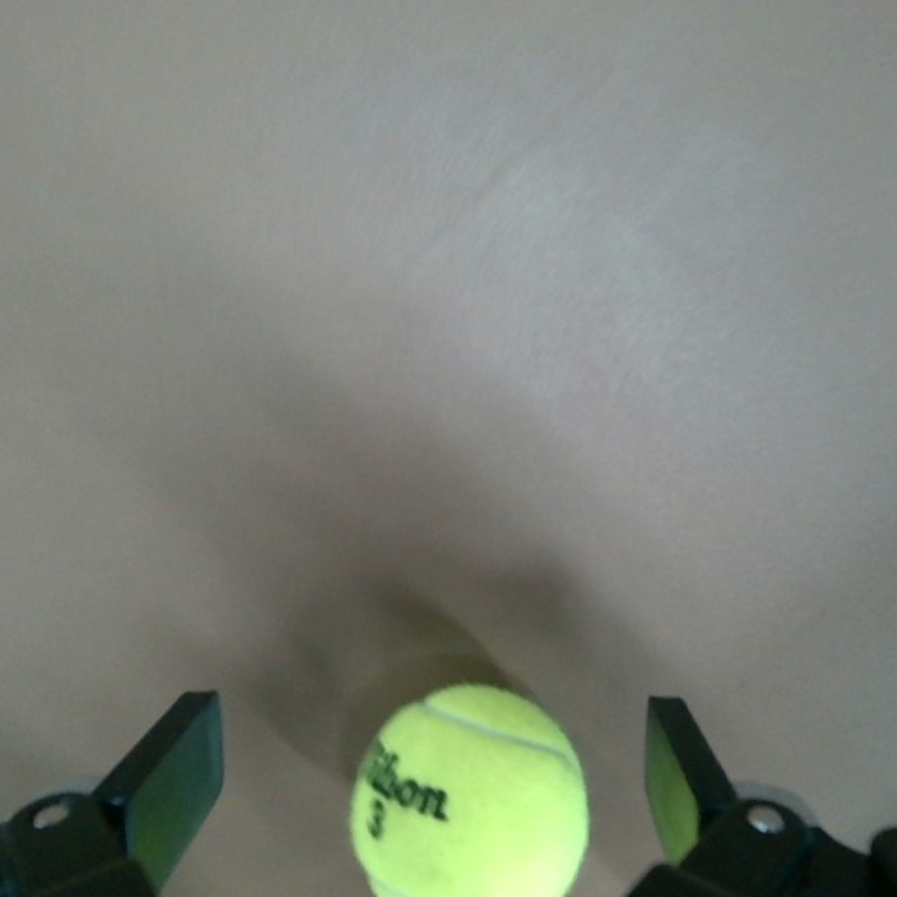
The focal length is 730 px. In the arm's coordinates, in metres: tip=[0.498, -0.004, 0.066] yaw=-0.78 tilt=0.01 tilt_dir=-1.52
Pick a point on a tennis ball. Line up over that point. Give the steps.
Tennis ball: at (469, 787)
Spot straight below the gripper: (450, 611)
Offset right in the image ~ 0.006 m
Offset up in the image ~ -0.021 m
Image right, in the arm's axes = (cos(yaw), sin(yaw)) = (cos(-0.78), sin(-0.78)) = (0.711, -0.703)
Image up, in the arm's axes = (-sin(yaw), cos(yaw)) = (0.703, 0.711)
Move = offset right * image right + offset up * image up = 0.006 * (0.711, -0.703) + (-0.021) * (0.703, 0.711) = (-0.010, -0.019) m
Goal = tip + move = (0.498, -0.004) + (-0.010, -0.019) = (0.488, -0.023) m
Distance to move = sqrt((-0.010)**2 + (-0.019)**2) = 0.021 m
Already lined up (within 0.02 m)? 0.021 >= 0.02, so no
